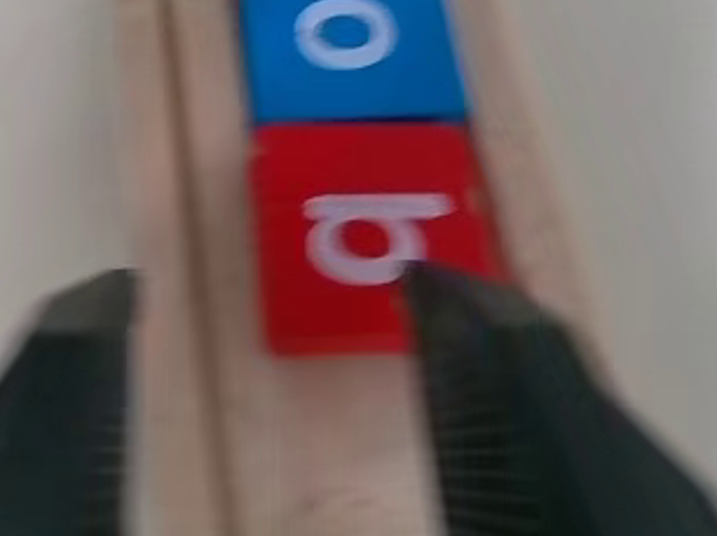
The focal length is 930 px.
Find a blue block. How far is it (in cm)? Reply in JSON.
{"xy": [345, 26], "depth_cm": 13.8}
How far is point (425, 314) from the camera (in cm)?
9.3
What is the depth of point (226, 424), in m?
0.120
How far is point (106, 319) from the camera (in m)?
0.084
